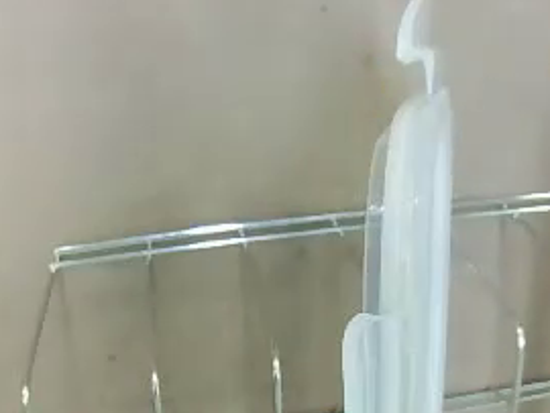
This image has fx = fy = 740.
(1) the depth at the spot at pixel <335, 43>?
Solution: 28.1 cm
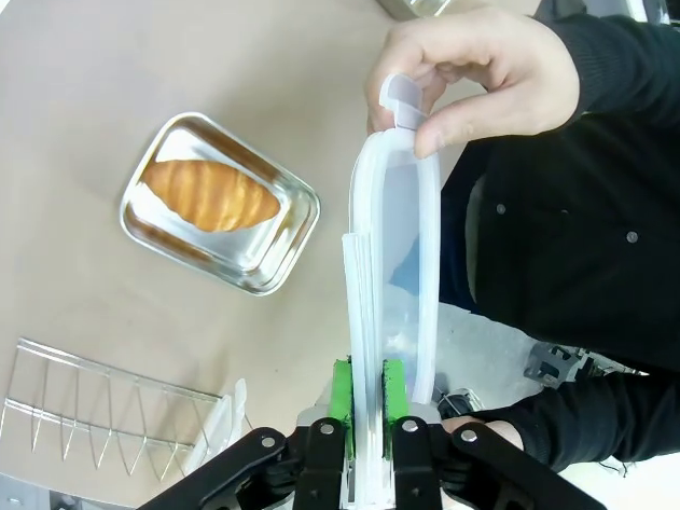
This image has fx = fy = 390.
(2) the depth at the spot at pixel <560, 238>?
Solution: 46.6 cm
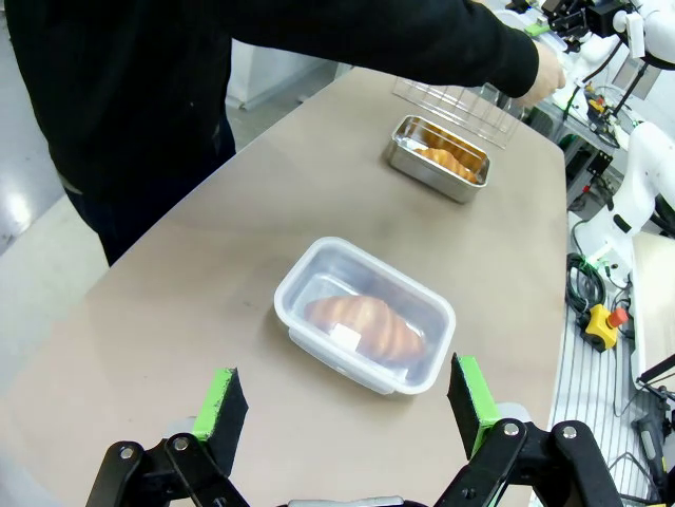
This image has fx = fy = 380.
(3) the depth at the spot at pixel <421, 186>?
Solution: 66.1 cm
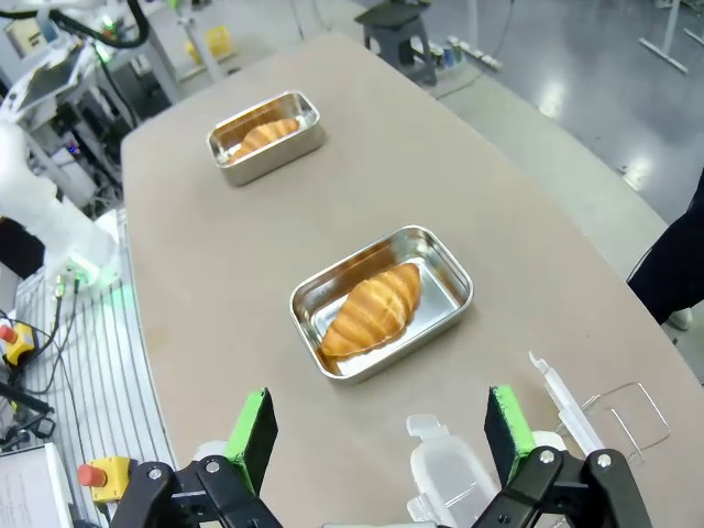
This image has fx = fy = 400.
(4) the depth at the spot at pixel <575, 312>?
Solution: 42.0 cm
